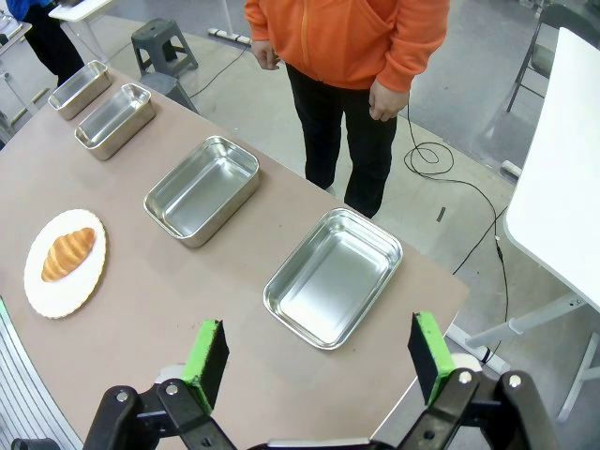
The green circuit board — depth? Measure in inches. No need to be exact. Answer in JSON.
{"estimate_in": null}
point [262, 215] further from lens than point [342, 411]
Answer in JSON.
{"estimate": true}
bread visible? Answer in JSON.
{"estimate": true}
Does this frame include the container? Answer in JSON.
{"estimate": true}
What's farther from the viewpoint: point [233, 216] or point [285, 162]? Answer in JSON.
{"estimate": "point [285, 162]"}
